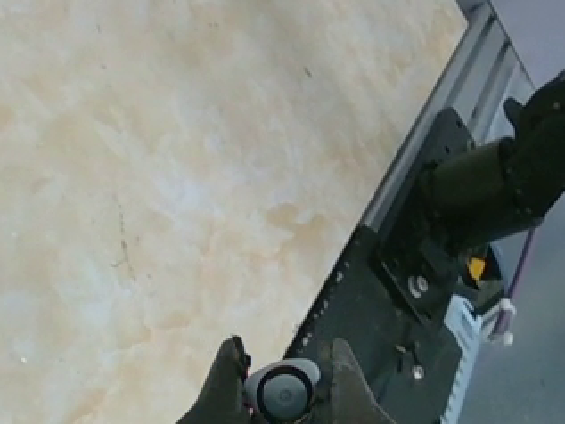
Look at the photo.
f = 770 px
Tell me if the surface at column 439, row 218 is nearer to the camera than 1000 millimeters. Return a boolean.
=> True
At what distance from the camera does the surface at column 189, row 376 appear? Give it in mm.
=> 322 millimeters
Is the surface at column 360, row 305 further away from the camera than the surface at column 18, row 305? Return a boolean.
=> True
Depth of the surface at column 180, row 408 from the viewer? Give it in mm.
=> 313 millimeters
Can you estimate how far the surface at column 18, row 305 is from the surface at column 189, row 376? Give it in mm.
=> 82 millimeters
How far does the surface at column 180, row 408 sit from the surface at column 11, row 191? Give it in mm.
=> 109 millimeters
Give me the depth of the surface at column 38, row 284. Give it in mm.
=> 280 millimeters
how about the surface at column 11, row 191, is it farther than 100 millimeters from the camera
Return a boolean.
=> True
